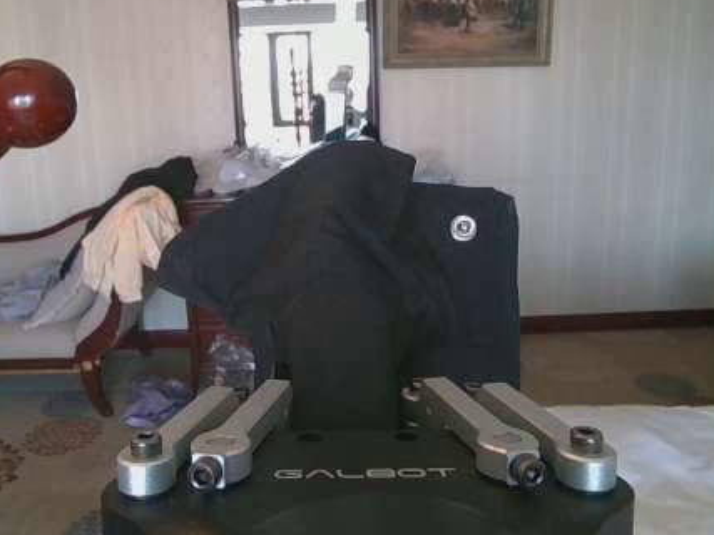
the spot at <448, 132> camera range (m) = 3.32
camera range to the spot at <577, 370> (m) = 3.24
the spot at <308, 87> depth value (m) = 3.15
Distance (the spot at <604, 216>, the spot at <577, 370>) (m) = 0.83
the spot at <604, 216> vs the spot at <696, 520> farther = spot at <604, 216>
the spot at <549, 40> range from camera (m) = 3.22
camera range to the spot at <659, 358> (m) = 3.34
